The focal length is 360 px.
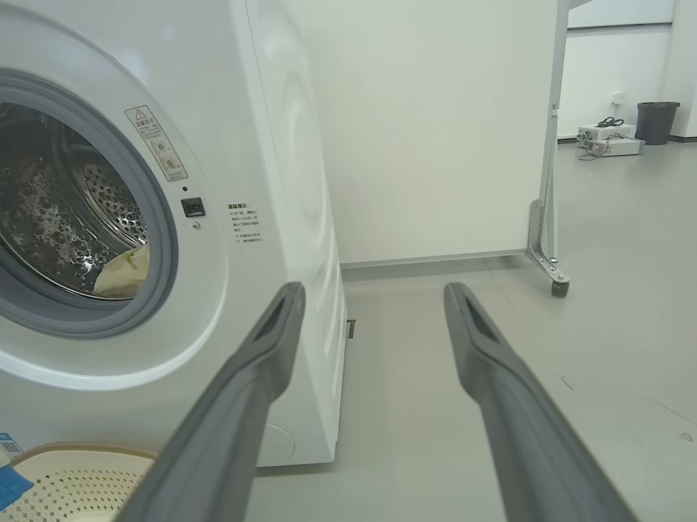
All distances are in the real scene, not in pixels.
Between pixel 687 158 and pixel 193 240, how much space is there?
3445mm

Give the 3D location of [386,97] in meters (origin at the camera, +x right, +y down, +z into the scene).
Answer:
(0.101, -0.438, 0.987)

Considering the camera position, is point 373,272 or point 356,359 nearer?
point 356,359

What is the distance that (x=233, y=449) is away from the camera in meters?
0.06

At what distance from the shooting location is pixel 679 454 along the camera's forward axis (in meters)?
0.52

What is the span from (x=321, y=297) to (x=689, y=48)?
177.64 inches

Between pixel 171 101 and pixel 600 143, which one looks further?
pixel 600 143

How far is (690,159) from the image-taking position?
2481 millimetres

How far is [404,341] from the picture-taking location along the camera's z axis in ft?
2.99

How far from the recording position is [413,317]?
1004mm

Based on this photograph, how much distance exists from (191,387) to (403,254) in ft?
2.62

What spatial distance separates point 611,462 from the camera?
1.739 ft

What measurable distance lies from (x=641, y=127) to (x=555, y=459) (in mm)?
4407

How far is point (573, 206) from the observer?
68.38 inches

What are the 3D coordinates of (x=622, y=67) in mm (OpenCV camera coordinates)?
(2748, -1955, 3554)

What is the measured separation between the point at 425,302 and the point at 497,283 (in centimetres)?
25.3

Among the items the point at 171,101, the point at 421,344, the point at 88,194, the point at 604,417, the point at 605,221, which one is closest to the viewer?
the point at 171,101

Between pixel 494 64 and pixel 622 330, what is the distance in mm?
748

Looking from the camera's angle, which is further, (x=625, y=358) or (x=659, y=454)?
(x=625, y=358)

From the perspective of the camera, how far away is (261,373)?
0.08m

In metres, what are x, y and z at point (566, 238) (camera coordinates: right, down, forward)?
(0.855, -0.088, 1.375)

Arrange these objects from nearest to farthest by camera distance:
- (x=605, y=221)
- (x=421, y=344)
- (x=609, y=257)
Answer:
(x=421, y=344) → (x=609, y=257) → (x=605, y=221)

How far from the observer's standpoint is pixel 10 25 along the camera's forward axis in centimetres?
34.4
